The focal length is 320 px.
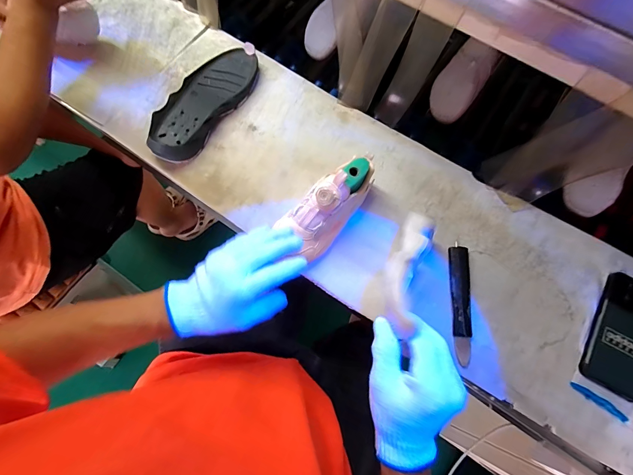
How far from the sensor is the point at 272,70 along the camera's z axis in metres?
0.609

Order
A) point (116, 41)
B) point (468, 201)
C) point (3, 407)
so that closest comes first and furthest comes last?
point (3, 407), point (468, 201), point (116, 41)

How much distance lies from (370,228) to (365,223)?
0.41 inches

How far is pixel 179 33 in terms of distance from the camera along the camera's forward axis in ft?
2.094

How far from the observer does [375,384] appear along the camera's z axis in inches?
13.37

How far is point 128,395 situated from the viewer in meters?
0.352

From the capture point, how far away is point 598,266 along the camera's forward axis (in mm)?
500

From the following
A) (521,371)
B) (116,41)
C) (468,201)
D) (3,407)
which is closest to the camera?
(3,407)

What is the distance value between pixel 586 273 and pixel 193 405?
1.913 ft

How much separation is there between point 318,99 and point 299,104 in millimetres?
35

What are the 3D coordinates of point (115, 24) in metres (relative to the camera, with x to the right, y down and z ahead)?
(-0.397, -0.419, 0.641)

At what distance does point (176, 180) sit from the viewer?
517 millimetres

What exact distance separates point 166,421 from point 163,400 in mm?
40

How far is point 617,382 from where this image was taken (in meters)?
0.434

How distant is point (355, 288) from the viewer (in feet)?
1.599

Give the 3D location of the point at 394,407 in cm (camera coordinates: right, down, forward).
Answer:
(7.9, 17.3, 32.4)

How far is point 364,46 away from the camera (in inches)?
19.33

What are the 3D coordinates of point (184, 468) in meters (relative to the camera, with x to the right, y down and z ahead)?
(-0.118, 0.206, 0.276)

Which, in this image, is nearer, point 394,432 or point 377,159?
point 394,432

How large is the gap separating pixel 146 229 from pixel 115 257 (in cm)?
15.0

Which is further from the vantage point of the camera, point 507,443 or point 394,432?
point 507,443

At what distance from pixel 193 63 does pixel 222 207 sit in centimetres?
31.4
